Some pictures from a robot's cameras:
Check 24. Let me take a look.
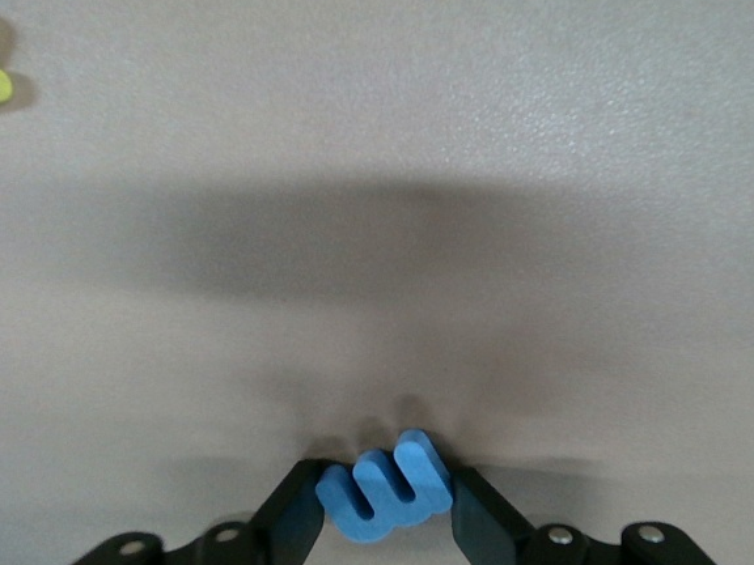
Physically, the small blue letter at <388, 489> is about 3.6 cm in length.
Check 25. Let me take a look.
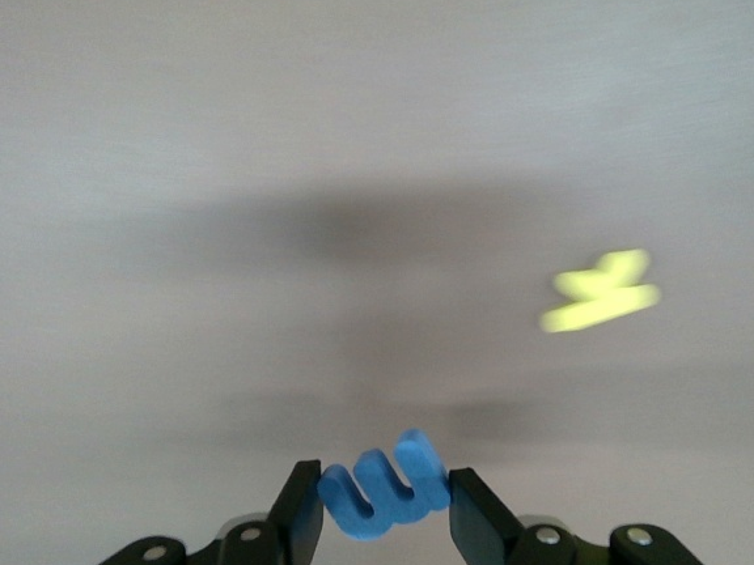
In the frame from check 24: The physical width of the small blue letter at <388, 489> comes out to 2.4 cm.
